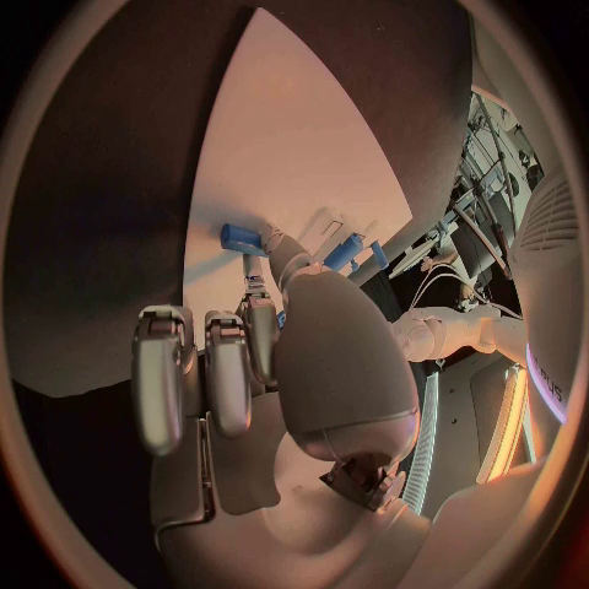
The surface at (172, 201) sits 7.3 cm from the camera.
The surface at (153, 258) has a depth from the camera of 9.3 cm.
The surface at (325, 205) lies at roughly 14.1 cm from the camera.
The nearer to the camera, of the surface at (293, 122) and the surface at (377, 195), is the surface at (293, 122).
